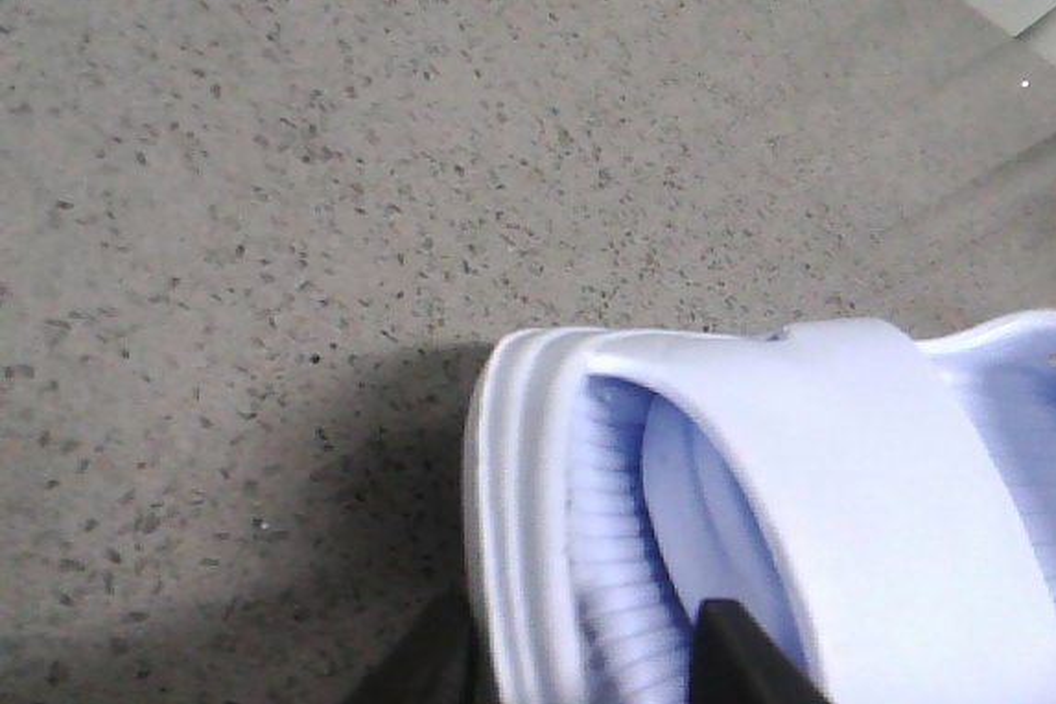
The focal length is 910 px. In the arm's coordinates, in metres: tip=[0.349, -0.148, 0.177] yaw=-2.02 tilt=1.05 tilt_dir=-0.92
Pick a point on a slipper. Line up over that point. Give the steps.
Slipper: at (907, 504)
Where the gripper would land: (575, 666)
Error right in the picture ≈ 0.058 m
Error up in the picture ≈ 0.034 m
Picture right, in the arm's axes = (cos(yaw), sin(yaw)) = (cos(-2.02), sin(-2.02)) = (-0.434, -0.901)
Picture up, in the arm's axes = (-sin(yaw), cos(yaw)) = (0.901, -0.434)
Move = error right · picture right + error up · picture up = 0.058 · (-0.434, -0.901) + 0.034 · (0.901, -0.434) = (0.005, -0.067) m
New position = tip + move = (0.349, -0.148) + (0.005, -0.067) = (0.354, -0.215) m
Distance to move = √(0.005² + (-0.067)²) = 0.067 m
Lined up to begin with (within 0.02 m)? 0.067 ≥ 0.02, so no
